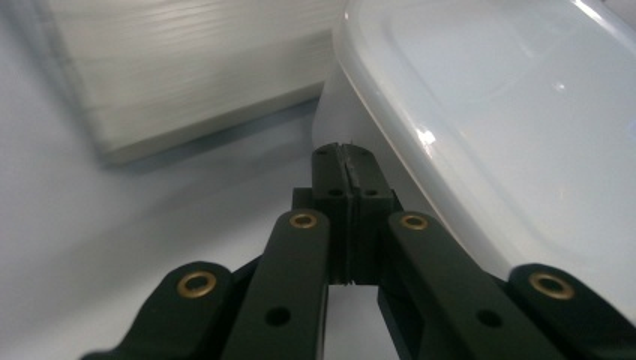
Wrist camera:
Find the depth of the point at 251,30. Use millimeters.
148 mm
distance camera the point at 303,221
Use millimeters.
79 mm
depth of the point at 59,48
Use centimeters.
12.2 cm
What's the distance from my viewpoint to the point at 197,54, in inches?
5.3 in
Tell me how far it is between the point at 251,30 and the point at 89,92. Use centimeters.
7.1 cm
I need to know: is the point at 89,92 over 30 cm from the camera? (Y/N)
N
